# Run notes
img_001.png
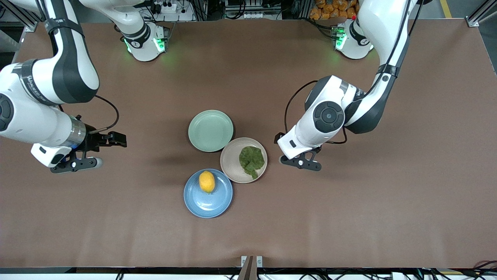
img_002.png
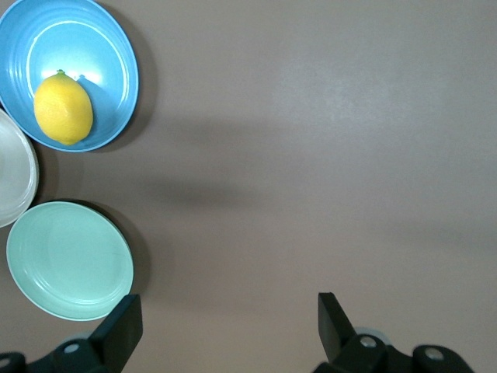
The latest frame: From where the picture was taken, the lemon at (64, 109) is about 0.360 m away.
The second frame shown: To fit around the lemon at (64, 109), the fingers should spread 0.069 m.
